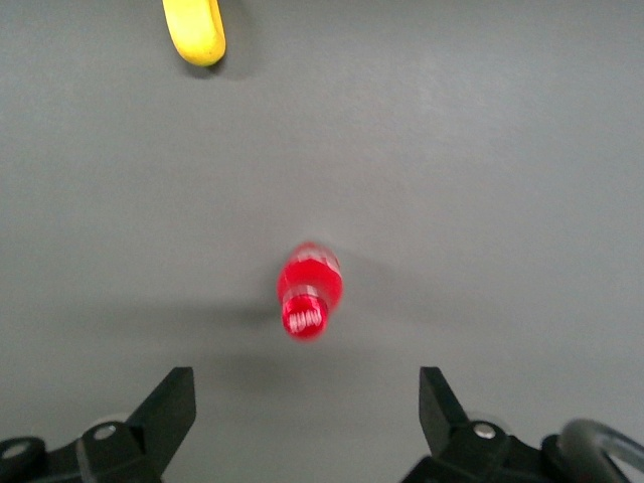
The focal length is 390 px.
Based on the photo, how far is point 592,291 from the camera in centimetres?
40.8

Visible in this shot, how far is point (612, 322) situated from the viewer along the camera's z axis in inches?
16.24

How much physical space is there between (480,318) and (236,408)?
27.8cm

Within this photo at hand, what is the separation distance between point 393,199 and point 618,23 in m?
0.272

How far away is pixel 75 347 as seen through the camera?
406 mm

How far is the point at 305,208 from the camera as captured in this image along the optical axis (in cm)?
39.4

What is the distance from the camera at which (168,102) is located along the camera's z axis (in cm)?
38.2

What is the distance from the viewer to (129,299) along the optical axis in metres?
0.402

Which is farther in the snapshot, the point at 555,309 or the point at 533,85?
the point at 555,309

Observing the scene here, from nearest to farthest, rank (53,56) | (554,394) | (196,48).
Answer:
(196,48) < (53,56) < (554,394)

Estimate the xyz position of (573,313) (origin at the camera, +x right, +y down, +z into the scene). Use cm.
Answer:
(26.3, 7.6, 41.0)

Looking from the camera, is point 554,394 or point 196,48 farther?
point 554,394

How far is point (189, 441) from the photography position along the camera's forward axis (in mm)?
419

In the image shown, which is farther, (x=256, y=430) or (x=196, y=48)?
(x=256, y=430)

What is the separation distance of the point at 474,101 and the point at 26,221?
0.469 m

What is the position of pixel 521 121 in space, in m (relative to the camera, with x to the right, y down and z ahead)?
(0.195, -0.121, 0.385)

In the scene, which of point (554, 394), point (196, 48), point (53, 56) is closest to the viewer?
point (196, 48)

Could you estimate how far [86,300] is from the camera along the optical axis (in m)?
0.401

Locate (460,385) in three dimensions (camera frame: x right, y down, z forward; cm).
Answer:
(14.5, 15.6, 41.8)

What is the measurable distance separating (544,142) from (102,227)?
45.7cm

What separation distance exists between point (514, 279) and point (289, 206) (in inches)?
9.73

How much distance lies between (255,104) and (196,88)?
0.195 ft

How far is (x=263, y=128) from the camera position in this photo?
385 mm
